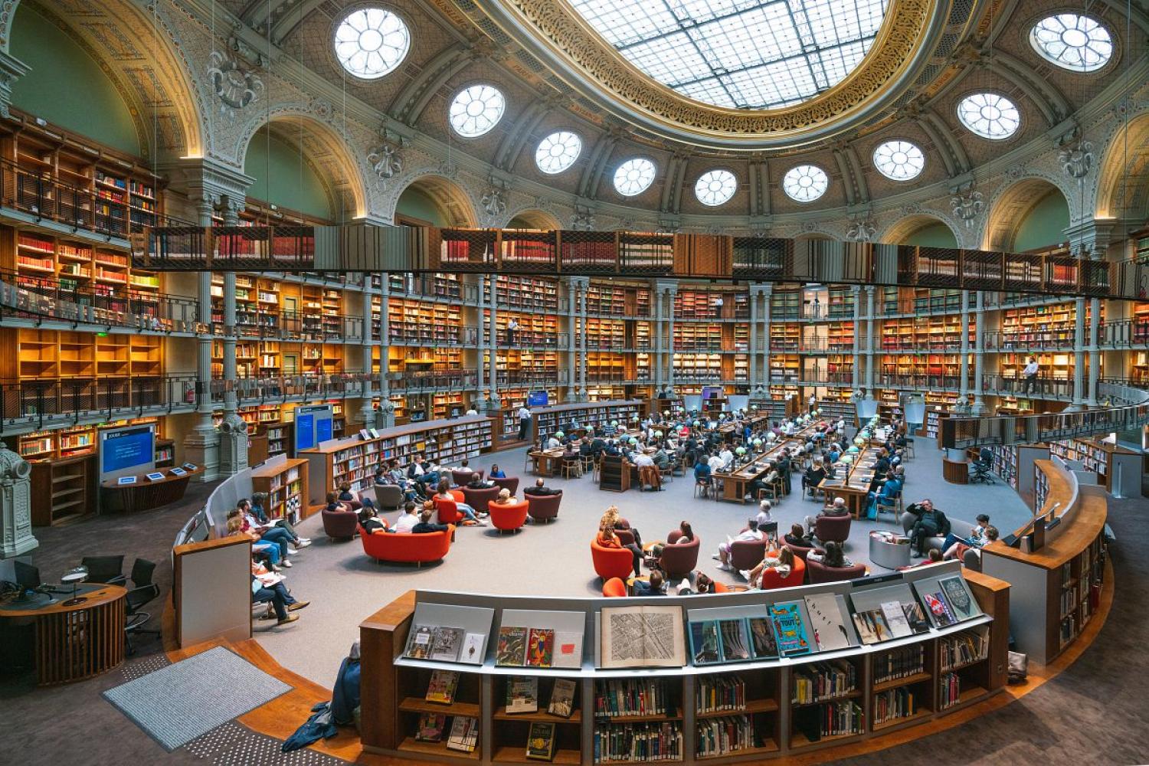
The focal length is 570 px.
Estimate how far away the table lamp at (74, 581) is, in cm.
516.4
